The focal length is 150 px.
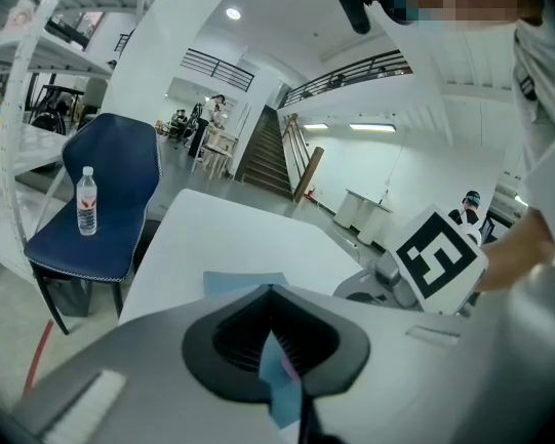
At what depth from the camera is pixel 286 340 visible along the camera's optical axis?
90 millimetres

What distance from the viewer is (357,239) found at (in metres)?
2.770

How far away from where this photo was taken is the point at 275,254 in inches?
14.44

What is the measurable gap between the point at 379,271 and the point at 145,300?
10.22 inches

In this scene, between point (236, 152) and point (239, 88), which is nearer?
point (236, 152)

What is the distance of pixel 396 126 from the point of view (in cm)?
248.2

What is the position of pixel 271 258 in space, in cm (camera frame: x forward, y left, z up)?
(34.3, 1.3, -8.3)

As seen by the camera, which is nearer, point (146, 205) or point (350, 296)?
point (350, 296)

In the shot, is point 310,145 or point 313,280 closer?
point 313,280

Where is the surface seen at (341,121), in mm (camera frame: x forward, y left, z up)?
(3480, -1724, 2635)

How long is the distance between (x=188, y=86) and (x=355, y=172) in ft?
19.452

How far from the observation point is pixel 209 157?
2.282 meters

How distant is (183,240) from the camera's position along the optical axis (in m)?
0.259

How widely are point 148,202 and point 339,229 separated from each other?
2.895 metres

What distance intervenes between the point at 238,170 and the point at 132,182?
2.251 meters

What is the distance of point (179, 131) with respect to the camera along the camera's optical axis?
129.14 inches

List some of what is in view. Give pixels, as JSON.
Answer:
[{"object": "water bottle", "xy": [88, 200]}, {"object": "blue chair", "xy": [110, 178]}]

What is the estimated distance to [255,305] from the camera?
3.35 inches
